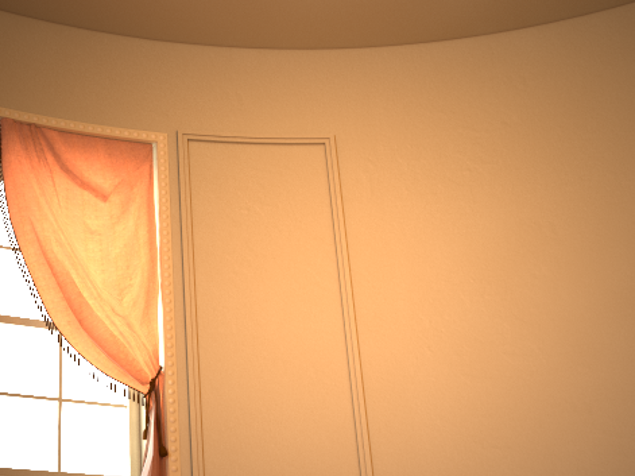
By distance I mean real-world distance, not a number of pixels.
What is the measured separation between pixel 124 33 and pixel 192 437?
6.21 ft

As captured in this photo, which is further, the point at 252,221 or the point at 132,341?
the point at 252,221

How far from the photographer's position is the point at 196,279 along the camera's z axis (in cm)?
490

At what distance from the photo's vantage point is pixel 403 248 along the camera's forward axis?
16.8ft

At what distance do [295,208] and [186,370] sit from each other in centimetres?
90

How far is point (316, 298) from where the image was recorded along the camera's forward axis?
4967mm

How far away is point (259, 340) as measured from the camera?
4.84 meters

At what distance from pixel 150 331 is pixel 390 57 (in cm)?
177

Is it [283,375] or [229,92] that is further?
[229,92]

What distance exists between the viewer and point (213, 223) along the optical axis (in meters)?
5.04

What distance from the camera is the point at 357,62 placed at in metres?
5.55

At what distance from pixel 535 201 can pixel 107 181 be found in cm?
183

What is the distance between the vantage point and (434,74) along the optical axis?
5.52 m

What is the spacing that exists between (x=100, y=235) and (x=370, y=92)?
144 cm

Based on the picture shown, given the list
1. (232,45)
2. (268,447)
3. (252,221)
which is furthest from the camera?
(232,45)

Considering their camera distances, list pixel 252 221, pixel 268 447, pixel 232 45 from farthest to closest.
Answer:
pixel 232 45, pixel 252 221, pixel 268 447

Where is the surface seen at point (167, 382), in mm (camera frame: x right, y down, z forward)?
(-583, 562, 4649)

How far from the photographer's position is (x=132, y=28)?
5.33 metres

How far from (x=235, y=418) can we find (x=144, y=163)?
1.19 metres

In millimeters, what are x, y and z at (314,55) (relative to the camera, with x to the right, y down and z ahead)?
(-12, -842, 5558)

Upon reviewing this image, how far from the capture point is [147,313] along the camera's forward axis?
4775 mm

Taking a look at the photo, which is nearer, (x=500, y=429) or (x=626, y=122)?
(x=500, y=429)

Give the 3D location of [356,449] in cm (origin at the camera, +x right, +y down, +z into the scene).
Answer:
(15, 83, 468)
